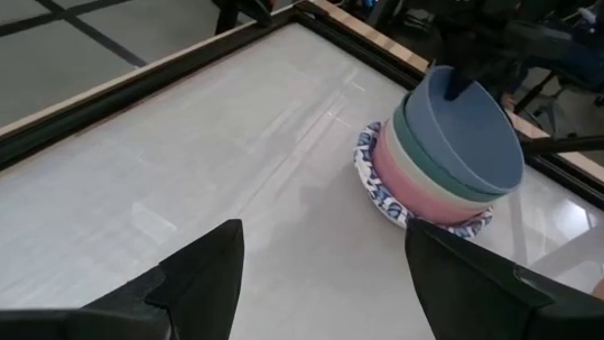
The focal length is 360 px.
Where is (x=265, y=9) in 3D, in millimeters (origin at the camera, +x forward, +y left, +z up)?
(658, 68, 291)

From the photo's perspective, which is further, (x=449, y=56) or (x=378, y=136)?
(x=378, y=136)

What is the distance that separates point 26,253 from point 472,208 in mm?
419

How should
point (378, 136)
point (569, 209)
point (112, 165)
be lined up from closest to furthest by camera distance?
point (112, 165) < point (378, 136) < point (569, 209)

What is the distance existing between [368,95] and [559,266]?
400 millimetres

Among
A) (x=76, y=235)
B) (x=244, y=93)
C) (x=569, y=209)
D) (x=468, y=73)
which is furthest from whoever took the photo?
(x=569, y=209)

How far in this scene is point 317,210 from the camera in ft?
1.415

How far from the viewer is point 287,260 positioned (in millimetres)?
368

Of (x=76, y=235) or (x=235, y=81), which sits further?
(x=235, y=81)

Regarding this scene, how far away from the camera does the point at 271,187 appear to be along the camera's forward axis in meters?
0.428

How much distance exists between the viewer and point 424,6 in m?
0.388

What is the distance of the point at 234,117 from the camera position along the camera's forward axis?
489 mm

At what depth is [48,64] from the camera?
1604 millimetres

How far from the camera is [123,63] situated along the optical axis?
180.1 cm

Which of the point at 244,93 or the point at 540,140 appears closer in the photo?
the point at 244,93

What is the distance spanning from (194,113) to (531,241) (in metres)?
0.525

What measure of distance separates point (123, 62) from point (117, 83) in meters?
1.605

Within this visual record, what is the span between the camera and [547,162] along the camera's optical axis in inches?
28.66

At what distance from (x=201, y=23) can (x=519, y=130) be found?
212.9 cm

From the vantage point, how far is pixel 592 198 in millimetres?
713

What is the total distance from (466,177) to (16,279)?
1.299 ft

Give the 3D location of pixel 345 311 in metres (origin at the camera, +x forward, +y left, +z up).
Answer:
(0.354, -0.042, -0.138)

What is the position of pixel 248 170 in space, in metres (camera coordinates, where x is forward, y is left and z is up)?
(0.434, 0.065, 0.000)
